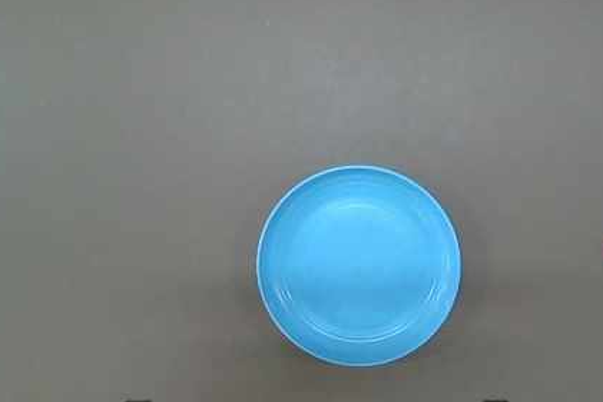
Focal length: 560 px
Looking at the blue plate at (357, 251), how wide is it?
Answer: Around 19.7 cm across.
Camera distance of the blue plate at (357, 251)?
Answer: Maybe 55.7 cm.
